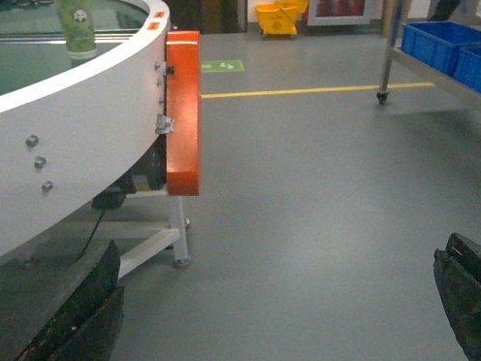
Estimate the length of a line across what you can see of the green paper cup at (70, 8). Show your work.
Physical size ≈ 7.9 cm
Edges: (56, 13), (91, 2)
Size in pixels = √((91 − 56)² + (13 − 2)²) = 37 px
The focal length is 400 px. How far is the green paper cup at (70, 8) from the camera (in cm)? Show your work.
Distance = focal length × physical size ÷ size in pixels = 400 × 7.9 ÷ 37 = 85.4 cm
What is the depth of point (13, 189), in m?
0.62
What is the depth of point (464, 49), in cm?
189.6
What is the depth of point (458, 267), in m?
0.09
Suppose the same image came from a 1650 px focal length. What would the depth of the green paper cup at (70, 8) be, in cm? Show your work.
Distance = focal length × physical size ÷ size in pixels = 1650 × 7.9 ÷ 37 = 352.3 cm
